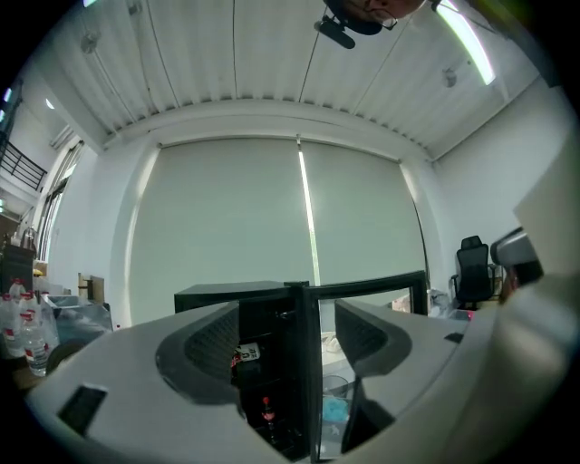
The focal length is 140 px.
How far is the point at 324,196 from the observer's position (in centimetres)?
138.7

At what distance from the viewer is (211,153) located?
1.313 m

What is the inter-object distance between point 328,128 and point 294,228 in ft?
4.665

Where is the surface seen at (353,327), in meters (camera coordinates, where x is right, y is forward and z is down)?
(0.037, 0.066, 0.056)

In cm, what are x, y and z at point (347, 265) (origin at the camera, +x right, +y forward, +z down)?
(54.9, 123.8, 32.4)

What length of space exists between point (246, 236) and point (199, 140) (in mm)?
1408

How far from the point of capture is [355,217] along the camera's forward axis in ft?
4.566

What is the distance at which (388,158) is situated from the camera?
5.989 ft

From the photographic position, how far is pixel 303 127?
4.763 feet

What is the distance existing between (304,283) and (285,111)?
185.6 cm

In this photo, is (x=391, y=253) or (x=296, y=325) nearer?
(x=296, y=325)

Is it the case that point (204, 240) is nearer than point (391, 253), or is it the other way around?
point (204, 240)

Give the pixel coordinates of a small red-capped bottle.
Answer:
[267,412]

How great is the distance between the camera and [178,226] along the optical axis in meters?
1.061

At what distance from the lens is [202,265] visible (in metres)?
1.019

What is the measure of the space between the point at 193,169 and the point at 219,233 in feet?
2.746

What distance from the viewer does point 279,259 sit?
1148 millimetres

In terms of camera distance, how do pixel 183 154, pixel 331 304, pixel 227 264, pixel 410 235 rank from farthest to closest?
pixel 410 235
pixel 183 154
pixel 227 264
pixel 331 304
